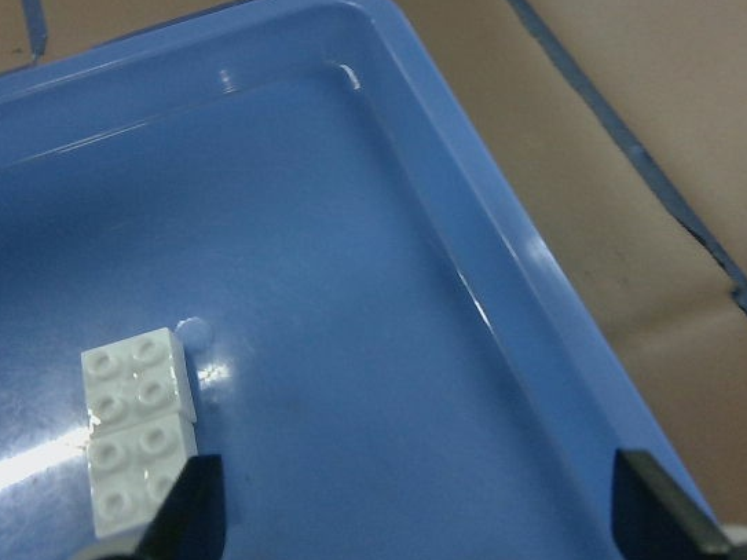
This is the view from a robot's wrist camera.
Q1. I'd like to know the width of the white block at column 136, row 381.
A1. I'd estimate 1.4 inches.

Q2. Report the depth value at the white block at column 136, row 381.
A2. About 8.8 inches from the camera.

